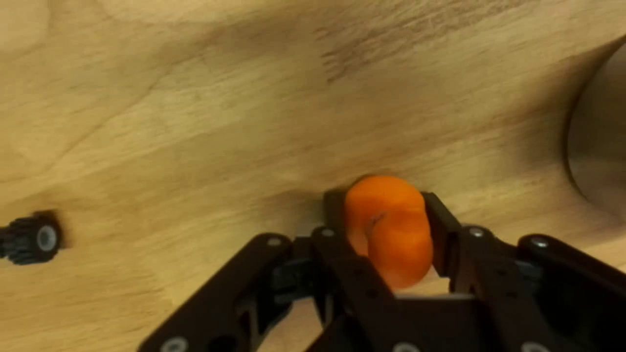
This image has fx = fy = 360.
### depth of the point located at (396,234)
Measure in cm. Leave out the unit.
13.5

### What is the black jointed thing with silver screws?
A robot gripper

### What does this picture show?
A black gripper is around a rounded orange object above a wooden surface, with a black object and a grey rounded object partly in view at the sides.

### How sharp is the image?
Somewhat soft and blurry

